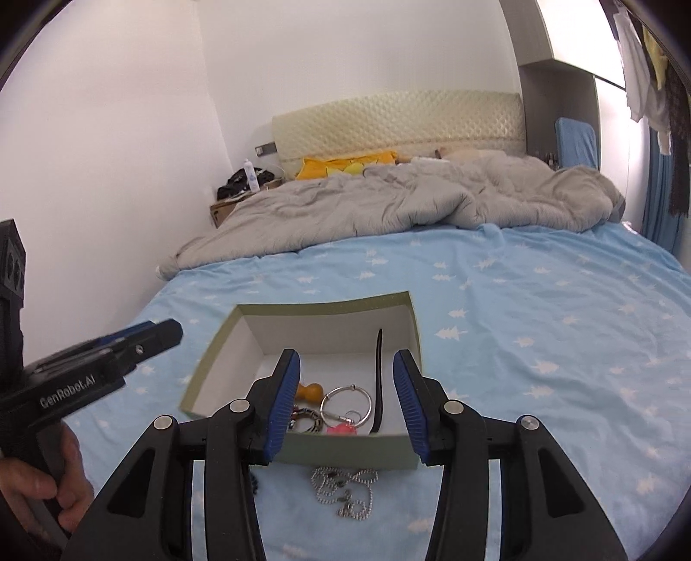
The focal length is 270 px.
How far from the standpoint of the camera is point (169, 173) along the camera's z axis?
1.20m

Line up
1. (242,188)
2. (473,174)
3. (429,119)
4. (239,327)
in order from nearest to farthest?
1. (239,327)
2. (473,174)
3. (429,119)
4. (242,188)

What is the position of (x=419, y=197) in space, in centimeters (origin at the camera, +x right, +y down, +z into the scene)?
(22.2, -25.9, 70.9)

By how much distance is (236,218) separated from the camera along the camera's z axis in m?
1.02

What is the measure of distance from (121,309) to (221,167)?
4.204ft

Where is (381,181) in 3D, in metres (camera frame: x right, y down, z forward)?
(0.161, -0.438, 1.028)

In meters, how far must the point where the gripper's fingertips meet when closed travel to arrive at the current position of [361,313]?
0.20

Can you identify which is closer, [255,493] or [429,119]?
[255,493]

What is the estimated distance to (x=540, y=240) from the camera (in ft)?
1.69

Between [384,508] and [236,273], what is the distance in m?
0.63

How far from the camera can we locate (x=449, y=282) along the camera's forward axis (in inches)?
18.61

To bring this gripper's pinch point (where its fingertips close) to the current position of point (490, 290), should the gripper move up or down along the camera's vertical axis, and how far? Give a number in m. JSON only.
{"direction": "up", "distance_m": 0.032}

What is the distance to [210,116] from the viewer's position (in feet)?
4.85

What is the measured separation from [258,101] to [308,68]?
1.434ft

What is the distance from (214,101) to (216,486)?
2287 millimetres

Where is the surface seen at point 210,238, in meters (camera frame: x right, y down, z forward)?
(-0.485, -0.181, 0.875)

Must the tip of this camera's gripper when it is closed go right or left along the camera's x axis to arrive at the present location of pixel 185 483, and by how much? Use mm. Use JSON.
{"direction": "left", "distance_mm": 48}

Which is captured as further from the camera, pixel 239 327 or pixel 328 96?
pixel 328 96

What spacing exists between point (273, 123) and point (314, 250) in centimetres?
140.5

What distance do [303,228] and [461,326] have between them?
521 millimetres

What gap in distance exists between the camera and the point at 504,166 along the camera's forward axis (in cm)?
91.3

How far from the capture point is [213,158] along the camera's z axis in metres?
1.59

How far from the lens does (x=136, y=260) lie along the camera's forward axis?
1014 millimetres

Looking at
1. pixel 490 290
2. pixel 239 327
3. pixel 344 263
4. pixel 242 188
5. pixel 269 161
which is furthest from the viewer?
pixel 269 161

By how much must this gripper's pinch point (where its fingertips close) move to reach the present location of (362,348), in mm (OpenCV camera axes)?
(27, 48, 238)

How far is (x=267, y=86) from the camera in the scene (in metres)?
1.43

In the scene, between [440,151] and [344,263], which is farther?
[440,151]
